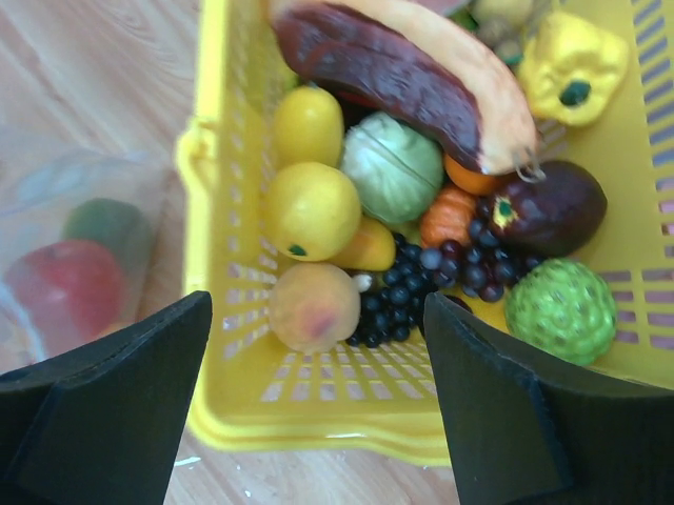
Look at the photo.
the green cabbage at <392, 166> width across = 9.2 centimetres.
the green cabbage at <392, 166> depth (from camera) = 33.9 centimetres.
